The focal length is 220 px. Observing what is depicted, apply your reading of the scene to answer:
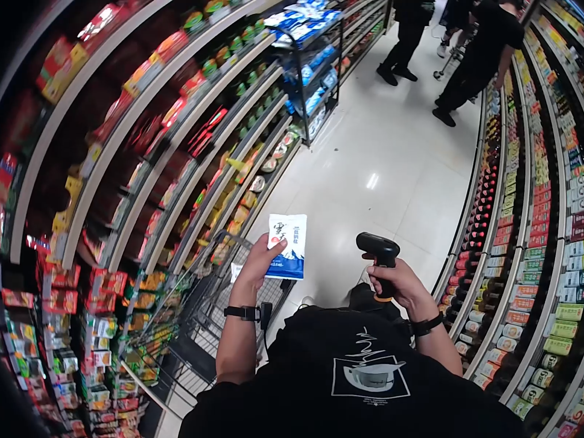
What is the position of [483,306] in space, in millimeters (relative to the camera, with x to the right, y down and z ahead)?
(1044, 492, 827)

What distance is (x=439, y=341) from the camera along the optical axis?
35.2 cm

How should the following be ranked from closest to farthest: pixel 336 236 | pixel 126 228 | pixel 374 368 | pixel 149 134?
pixel 374 368
pixel 149 134
pixel 126 228
pixel 336 236

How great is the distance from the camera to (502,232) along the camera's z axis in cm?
93.2

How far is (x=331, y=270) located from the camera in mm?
1637

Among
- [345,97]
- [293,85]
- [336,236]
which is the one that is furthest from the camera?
[345,97]

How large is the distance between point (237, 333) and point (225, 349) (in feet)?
0.16

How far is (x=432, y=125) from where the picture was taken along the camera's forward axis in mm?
1738

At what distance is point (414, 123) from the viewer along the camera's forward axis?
1.76 metres

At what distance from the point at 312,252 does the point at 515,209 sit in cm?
150.1

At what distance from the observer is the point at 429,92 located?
1.85 meters

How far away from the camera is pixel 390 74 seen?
1.85 meters

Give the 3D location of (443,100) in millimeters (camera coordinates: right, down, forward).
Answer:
(1528, -1244, 1675)

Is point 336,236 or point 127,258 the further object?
point 336,236

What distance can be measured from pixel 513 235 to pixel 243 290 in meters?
1.42

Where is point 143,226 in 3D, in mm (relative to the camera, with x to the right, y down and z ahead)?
(-610, 28, 769)

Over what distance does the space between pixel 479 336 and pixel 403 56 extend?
2.57 m

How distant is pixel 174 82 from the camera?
562mm

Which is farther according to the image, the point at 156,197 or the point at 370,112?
the point at 370,112

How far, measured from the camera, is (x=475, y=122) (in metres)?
1.76

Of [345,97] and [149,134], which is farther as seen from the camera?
[345,97]

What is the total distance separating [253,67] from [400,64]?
1.94 m

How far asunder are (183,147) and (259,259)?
0.57 metres
